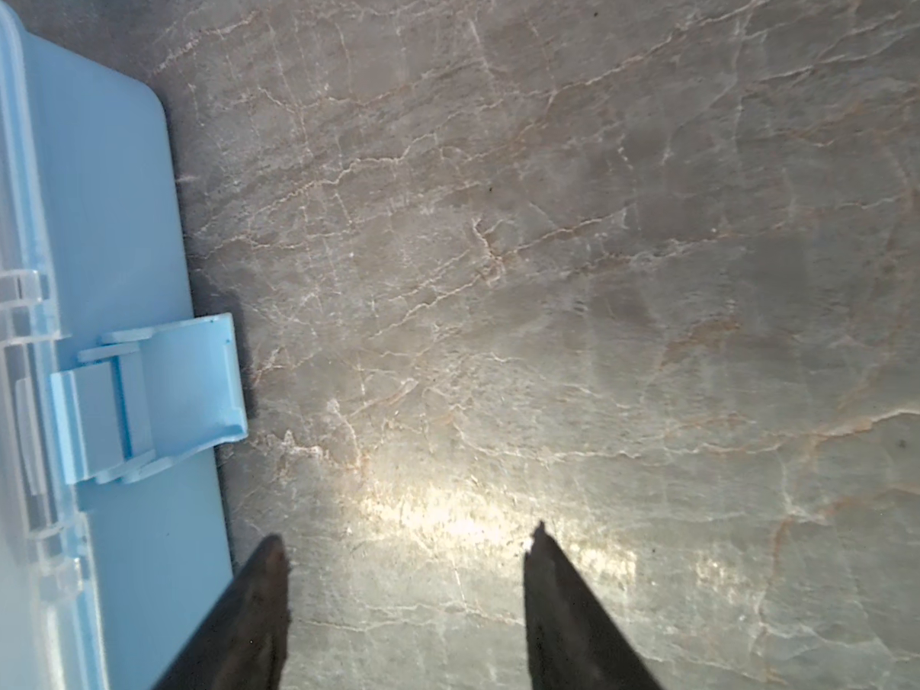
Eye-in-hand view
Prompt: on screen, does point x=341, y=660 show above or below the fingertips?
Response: below

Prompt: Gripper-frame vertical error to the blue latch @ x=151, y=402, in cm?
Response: down by 2.5 cm

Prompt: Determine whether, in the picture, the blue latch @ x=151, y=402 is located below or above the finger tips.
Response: above

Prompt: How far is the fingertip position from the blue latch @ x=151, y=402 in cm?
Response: 11.7 cm

